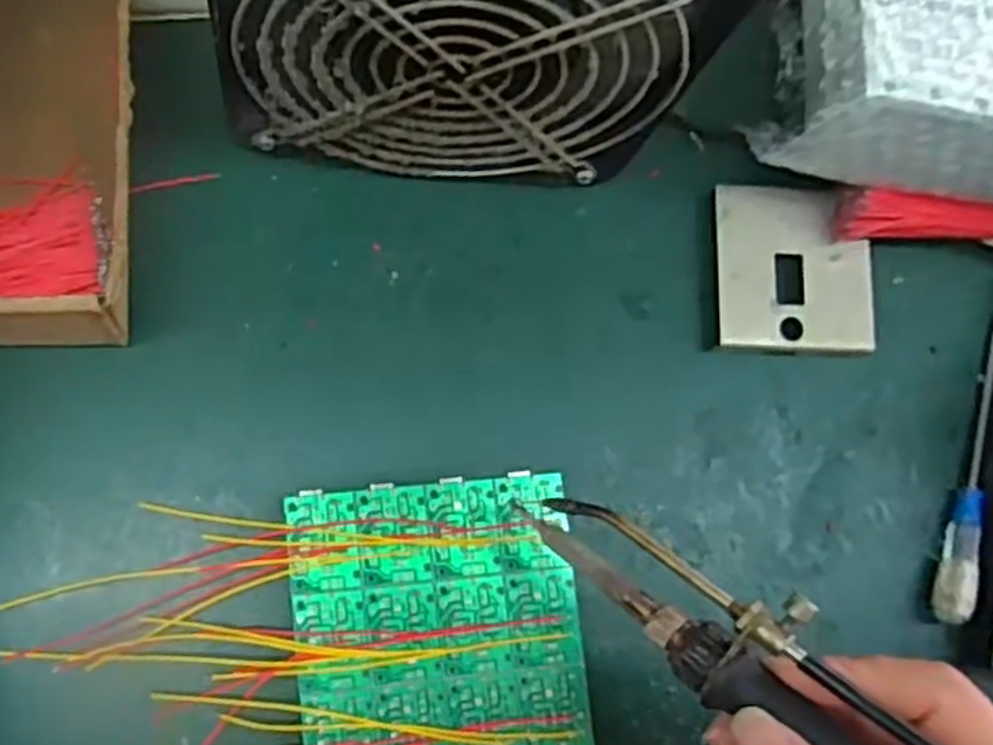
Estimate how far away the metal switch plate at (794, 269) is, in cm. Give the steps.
Opposite edges: (794, 189), (794, 353)
Real span ≈ 6.5 cm
Span in the image = 353 - 189 = 164 px
Focal length ≈ 900 px
Depth = focal length × real span / span in the image = 900 × 6.5 / 164 = 35.7 cm
